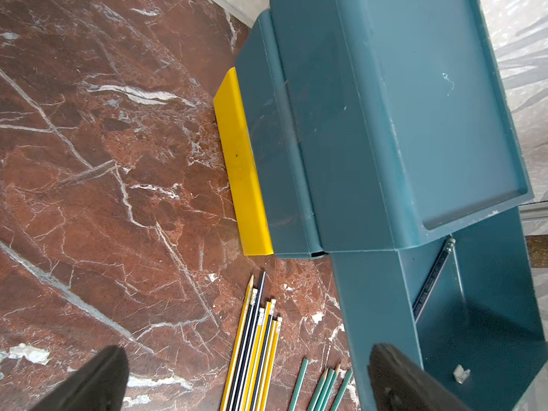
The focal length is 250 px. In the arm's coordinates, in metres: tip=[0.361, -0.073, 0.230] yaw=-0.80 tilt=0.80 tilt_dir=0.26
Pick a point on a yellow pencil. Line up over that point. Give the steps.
Yellow pencil: at (247, 297)
Spot straight below the gripper: (160, 300)
Offset right in the picture ≈ 0.108 m
Offset up in the picture ≈ -0.001 m
Picture right, in the arm's axes = (cos(yaw), sin(yaw)) = (cos(-0.80), sin(-0.80)) = (0.697, -0.717)
Picture up, in the arm's axes = (-sin(yaw), cos(yaw)) = (0.717, 0.697)
Move = offset right × picture right + offset up × picture up = 0.108 × (0.697, -0.717) + (-0.001) × (0.717, 0.697) = (0.075, -0.078) m
New position = tip + move = (0.361, -0.073) + (0.075, -0.078) = (0.436, -0.151) m
Distance to move = √(0.075² + (-0.078)²) = 0.108 m
Already lined up (within 0.02 m)? 0.108 ≥ 0.02, so no
